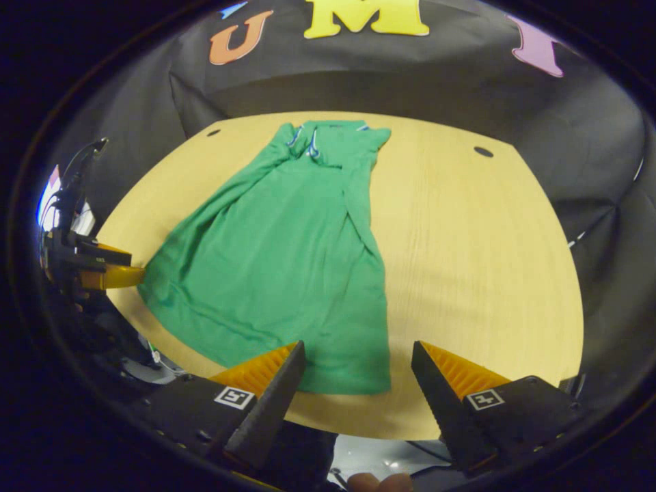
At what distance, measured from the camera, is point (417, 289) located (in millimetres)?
215

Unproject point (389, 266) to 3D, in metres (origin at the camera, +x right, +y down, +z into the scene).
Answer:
(0.069, 0.026, 0.236)

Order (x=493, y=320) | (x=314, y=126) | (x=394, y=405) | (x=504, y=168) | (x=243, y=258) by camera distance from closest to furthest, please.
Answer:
(x=394, y=405), (x=493, y=320), (x=243, y=258), (x=504, y=168), (x=314, y=126)

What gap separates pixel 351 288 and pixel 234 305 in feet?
0.44

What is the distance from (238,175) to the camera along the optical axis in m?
0.35

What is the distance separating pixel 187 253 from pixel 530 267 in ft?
1.58

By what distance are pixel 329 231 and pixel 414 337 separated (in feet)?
0.56

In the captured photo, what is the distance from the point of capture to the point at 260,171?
35.8cm

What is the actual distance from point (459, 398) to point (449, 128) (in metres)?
0.69

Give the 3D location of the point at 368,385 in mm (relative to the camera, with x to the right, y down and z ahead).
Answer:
(31, 142, 155)

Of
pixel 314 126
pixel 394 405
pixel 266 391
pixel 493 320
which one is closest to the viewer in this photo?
pixel 266 391

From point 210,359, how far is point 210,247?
16.3 cm

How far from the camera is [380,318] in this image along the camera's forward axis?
0.20 meters

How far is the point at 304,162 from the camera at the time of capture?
0.38 m

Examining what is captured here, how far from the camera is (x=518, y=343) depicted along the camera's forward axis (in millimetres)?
151

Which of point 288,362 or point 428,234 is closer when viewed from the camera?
point 288,362

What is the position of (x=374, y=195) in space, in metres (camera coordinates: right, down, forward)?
(0.068, -0.087, 0.312)

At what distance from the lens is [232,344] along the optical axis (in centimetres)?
19.3

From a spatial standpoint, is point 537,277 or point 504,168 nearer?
point 537,277

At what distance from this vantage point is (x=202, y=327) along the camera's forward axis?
20.4cm

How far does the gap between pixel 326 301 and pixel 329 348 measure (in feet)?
0.18

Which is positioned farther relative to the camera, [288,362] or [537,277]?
[537,277]

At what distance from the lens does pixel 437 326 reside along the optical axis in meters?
0.19
